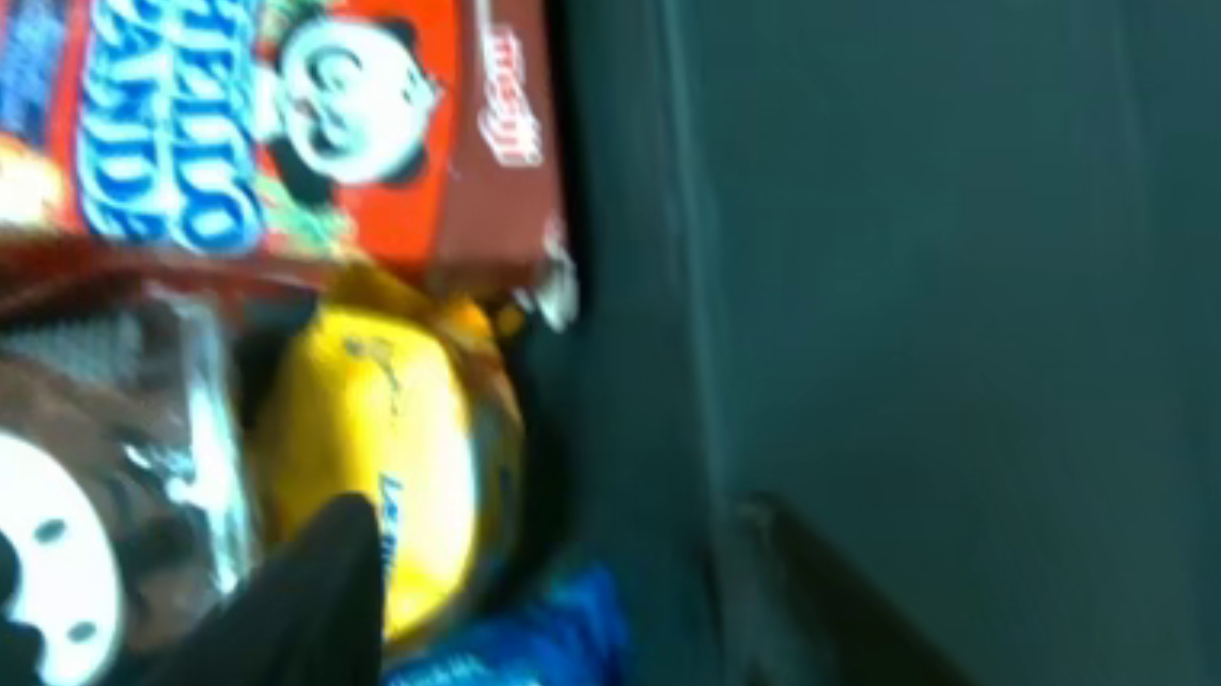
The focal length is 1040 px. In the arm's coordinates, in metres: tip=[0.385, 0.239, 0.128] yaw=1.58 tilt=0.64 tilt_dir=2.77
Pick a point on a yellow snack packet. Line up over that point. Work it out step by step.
Yellow snack packet: pixel (392, 421)
Where the gripper would land: (414, 476)
Gap right in the image ~ -0.004 m
Gap up in the image ~ 0.008 m
Image right, in the arm's axes = (cos(yaw), sin(yaw)) = (cos(1.58), sin(1.58)) = (-0.009, 1.000)
Image up, in the arm's axes = (-sin(yaw), cos(yaw)) = (-1.000, -0.009)
Move = gap right * image right + gap up * image up = -0.004 * (-0.009, 1.000) + 0.008 * (-1.000, -0.009) = (-0.008, -0.004) m
Goal = tip + move = (0.385, 0.239) + (-0.008, -0.004) = (0.377, 0.235) m
Length of the move = sqrt((-0.008)**2 + (-0.004)**2) = 0.009 m
Lined up before moving (within 0.02 m)? 0.009 < 0.02, so yes
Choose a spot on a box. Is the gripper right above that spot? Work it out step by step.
Box: pixel (969, 440)
Where the gripper would land: (414, 476)
Gap right in the image ~ 0.109 m
Gap up in the image ~ 0.003 m
Image right, in the arm's axes = (cos(yaw), sin(yaw)) = (cos(1.58), sin(1.58)) = (-0.009, 1.000)
Image up, in the arm's axes = (-sin(yaw), cos(yaw)) = (-1.000, -0.009)
Move = gap right * image right + gap up * image up = 0.109 * (-0.009, 1.000) + 0.003 * (-1.000, -0.009) = (-0.004, 0.109) m
Goal = tip + move = (0.385, 0.239) + (-0.004, 0.109) = (0.381, 0.348) m
Length of the move = sqrt((-0.004)**2 + 0.109**2) = 0.109 m
Lined up (within 0.02 m)? 0.109 >= 0.02, so no
